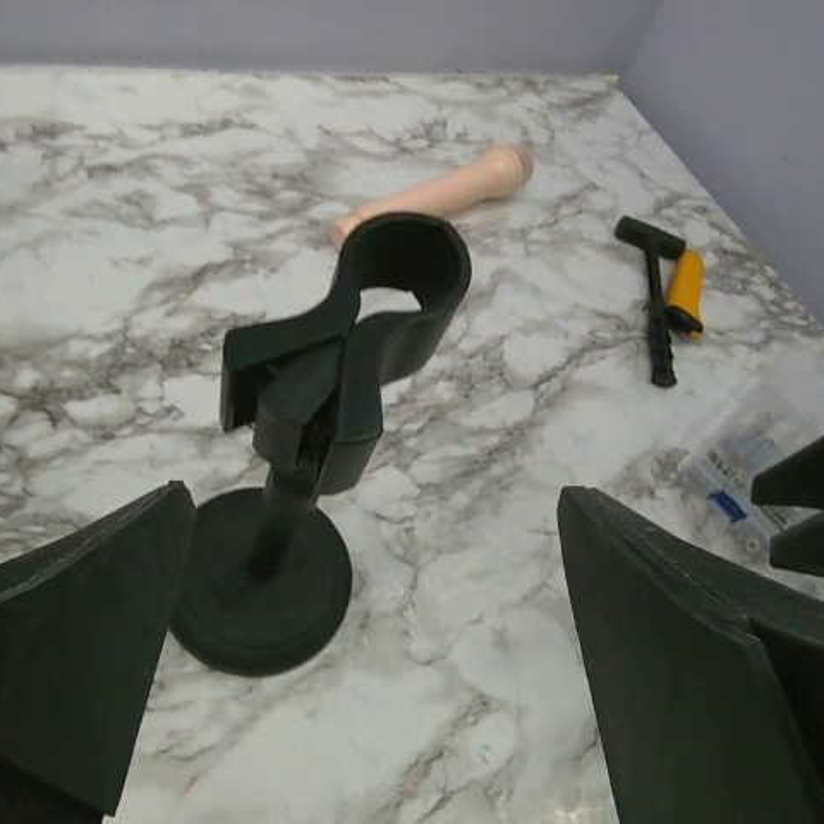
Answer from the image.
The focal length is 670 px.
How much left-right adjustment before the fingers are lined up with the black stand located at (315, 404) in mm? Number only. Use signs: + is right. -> -20
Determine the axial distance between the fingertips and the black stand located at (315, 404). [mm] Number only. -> 45
